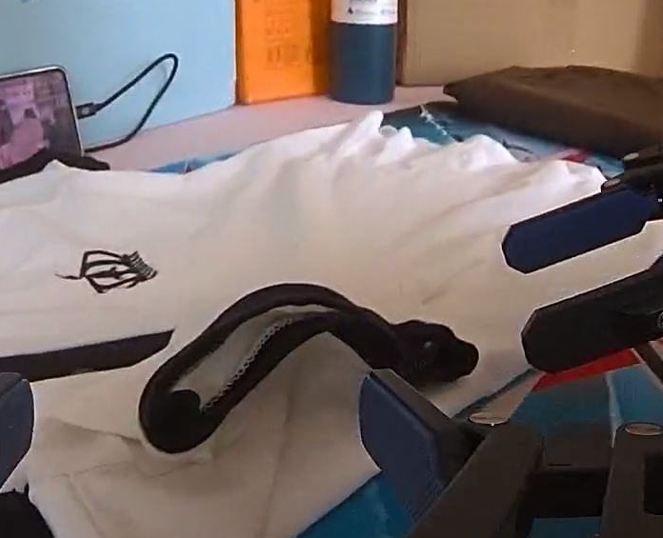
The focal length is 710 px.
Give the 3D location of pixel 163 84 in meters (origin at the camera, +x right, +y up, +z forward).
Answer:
(-0.141, 0.157, 0.579)

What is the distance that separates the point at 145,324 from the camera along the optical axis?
282 mm

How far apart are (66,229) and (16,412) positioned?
24.6 centimetres

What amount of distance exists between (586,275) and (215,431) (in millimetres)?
196

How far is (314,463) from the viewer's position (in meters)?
0.21

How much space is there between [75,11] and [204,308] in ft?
1.03

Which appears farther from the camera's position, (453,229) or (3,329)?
(453,229)

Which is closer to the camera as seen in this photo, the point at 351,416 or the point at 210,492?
the point at 210,492

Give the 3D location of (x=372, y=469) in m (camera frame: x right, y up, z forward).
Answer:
(0.014, -0.060, 0.208)

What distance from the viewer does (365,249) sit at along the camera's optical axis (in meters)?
0.36

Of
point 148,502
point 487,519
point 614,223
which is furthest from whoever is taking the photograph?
point 614,223

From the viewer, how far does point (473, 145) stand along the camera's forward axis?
0.50m

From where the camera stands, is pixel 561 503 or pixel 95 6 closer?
pixel 561 503

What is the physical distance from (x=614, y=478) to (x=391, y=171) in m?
0.39

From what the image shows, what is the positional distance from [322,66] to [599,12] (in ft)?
1.25

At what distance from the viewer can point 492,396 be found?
251 millimetres

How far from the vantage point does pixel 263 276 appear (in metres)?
0.33

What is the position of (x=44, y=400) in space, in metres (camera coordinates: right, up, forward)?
(-0.098, -0.047, 0.231)

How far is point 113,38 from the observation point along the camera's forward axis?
523 mm

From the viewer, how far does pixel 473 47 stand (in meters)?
0.77

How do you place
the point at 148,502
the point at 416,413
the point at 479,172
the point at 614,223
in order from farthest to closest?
the point at 479,172 > the point at 614,223 > the point at 148,502 > the point at 416,413

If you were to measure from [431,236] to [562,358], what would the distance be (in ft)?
0.62

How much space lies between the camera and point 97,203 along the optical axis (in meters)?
0.38
